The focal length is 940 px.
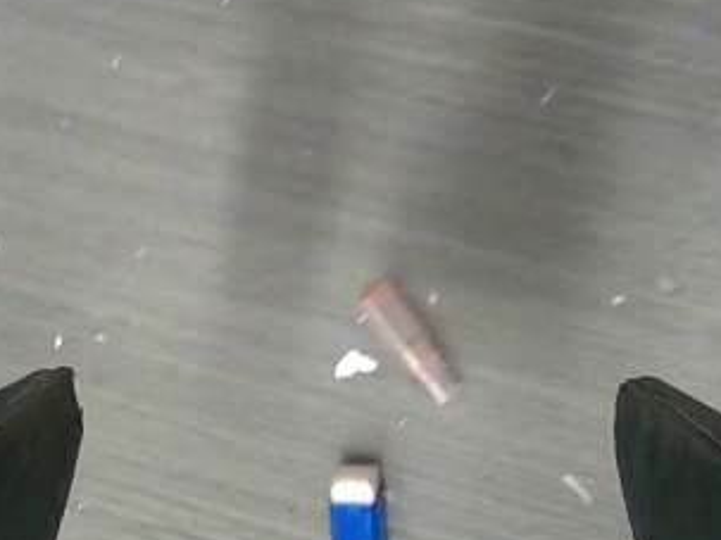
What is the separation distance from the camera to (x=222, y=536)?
26.1 centimetres

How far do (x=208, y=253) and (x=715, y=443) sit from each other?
0.157 meters

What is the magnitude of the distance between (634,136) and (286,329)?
9.8cm

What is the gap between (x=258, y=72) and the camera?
0.229 m

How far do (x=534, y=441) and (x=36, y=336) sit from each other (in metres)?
0.137

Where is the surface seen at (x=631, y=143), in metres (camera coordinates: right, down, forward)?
(0.063, -0.029, 0.217)

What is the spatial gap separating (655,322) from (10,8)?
0.179m

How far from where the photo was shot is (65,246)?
0.249 meters

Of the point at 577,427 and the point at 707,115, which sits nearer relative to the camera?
the point at 707,115

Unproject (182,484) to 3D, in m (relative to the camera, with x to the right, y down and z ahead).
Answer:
(-0.050, 0.060, 0.260)

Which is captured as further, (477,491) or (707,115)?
(477,491)

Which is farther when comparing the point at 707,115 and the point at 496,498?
the point at 496,498

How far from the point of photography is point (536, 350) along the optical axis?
23.2cm

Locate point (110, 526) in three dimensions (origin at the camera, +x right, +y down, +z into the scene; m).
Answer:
(-0.072, 0.074, 0.267)

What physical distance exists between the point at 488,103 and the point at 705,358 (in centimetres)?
8.0

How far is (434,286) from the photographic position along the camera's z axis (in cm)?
23.3

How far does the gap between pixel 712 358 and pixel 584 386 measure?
1.23 inches

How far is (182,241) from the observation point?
0.243 meters

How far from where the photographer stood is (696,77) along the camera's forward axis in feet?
0.691

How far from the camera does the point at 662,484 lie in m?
0.126

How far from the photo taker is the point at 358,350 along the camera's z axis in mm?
241
